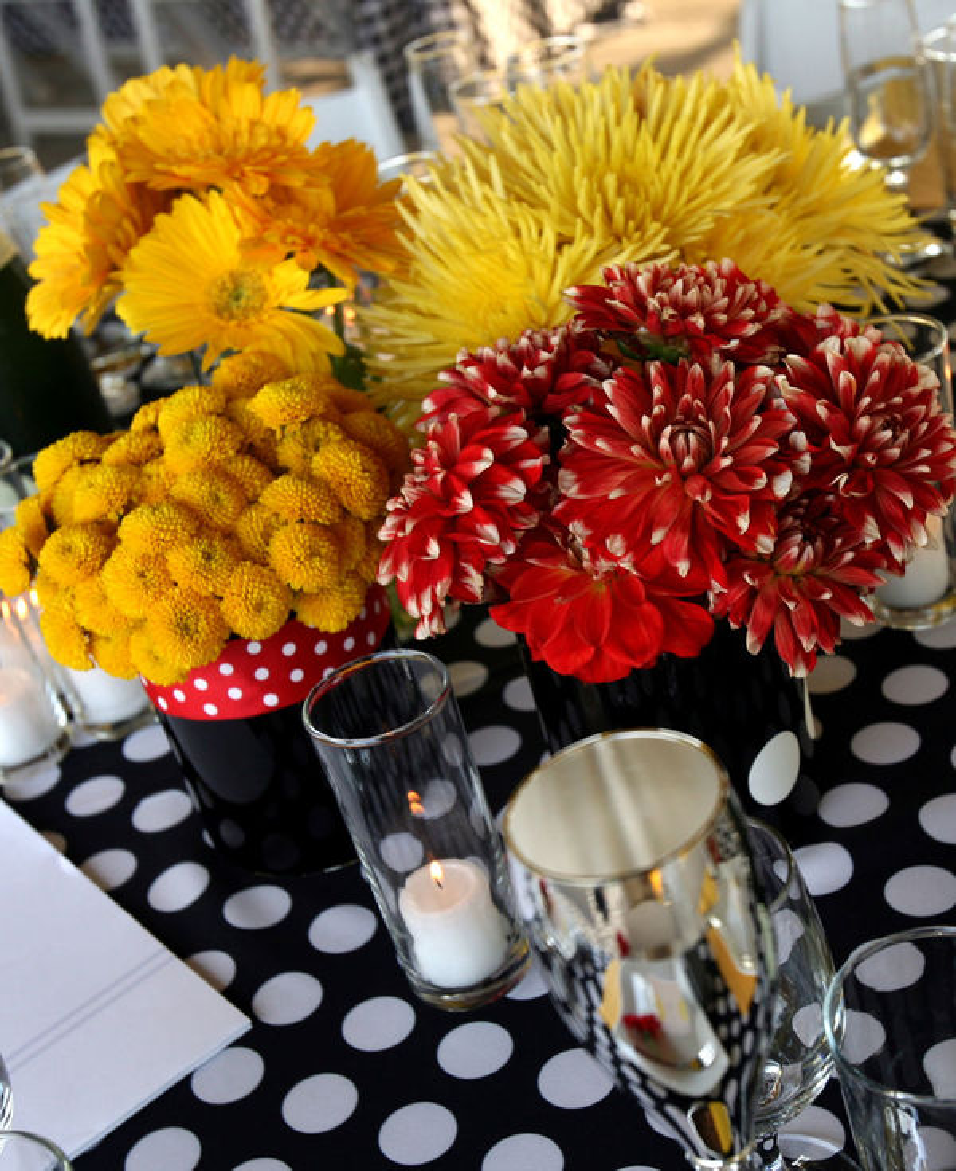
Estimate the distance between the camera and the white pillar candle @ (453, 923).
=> Roughly 0.880 metres
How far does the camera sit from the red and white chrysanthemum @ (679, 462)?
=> Roughly 0.774 metres
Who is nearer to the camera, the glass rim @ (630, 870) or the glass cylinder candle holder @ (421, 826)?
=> The glass rim
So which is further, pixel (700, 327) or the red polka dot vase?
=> The red polka dot vase
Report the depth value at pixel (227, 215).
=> Roughly 0.996 metres
